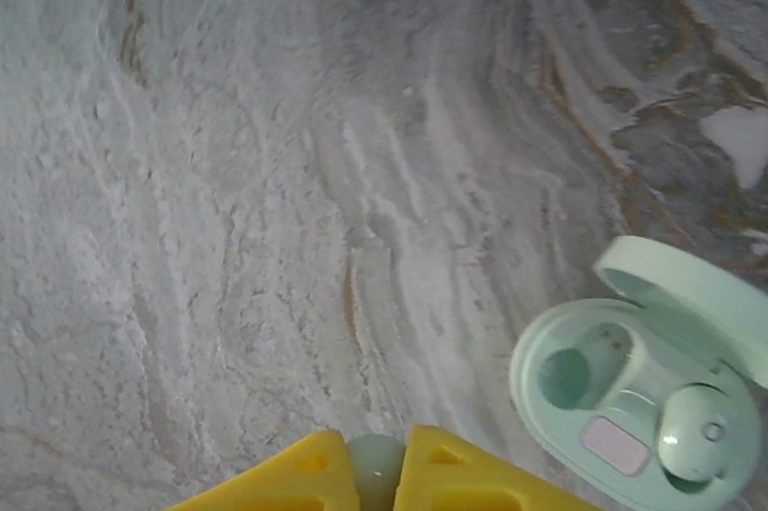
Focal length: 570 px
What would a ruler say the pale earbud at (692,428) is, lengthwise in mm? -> around 21 mm
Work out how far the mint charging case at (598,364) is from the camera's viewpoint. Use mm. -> 132 mm.
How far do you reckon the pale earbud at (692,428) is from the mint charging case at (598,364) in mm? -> Best guess: 24 mm.
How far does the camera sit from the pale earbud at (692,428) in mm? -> Maybe 125 mm.
